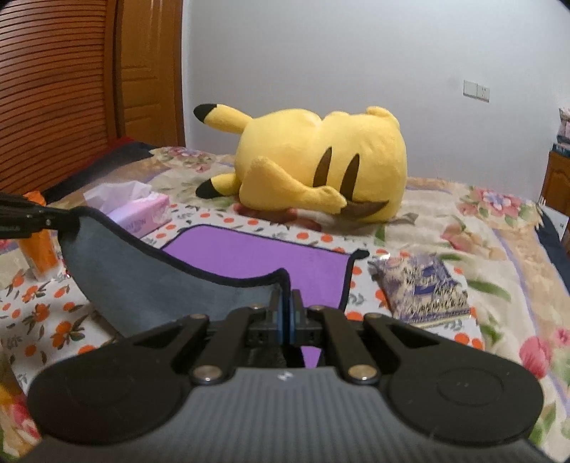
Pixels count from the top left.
| pixel (x=99, y=58) camera distance | 61.3 centimetres. |
| pixel (x=354, y=53) camera distance | 119.8 centimetres. |
| pixel (x=388, y=37) camera distance | 108.1 centimetres. |
| pixel (x=287, y=402) camera distance | 4.6 centimetres. |
| pixel (x=296, y=421) camera distance | 4.1 centimetres. |
